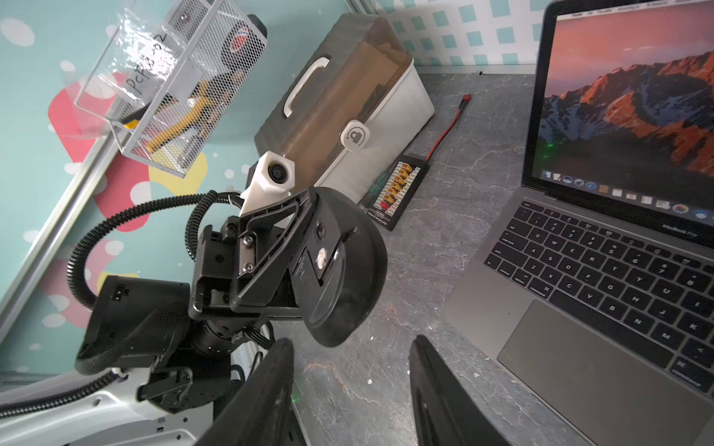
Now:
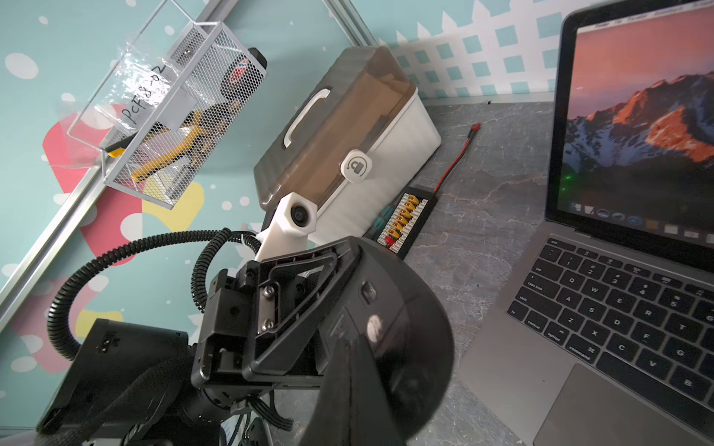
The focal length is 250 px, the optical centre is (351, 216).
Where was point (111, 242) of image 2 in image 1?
[119, 207]
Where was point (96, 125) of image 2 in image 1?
[101, 94]
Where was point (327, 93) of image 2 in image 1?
[326, 62]
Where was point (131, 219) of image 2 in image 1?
[139, 187]
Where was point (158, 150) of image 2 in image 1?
[167, 121]
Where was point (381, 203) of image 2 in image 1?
[377, 170]
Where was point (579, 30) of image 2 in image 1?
[558, 18]
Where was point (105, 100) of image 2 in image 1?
[109, 70]
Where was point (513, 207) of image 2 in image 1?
[496, 174]
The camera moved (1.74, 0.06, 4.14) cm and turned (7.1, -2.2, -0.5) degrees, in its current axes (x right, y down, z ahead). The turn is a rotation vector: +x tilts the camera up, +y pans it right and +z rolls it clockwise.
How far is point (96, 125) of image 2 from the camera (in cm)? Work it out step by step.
Match in image 1: (101, 94)
Lens distortion: small, but non-square pixels can throw off triangulation
Depth by eye ≈ 38.4 cm
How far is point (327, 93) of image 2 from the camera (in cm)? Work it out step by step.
Match in image 1: (326, 62)
Lens distortion: small, but non-square pixels can throw off triangulation
Depth by eye ≈ 45.1 cm
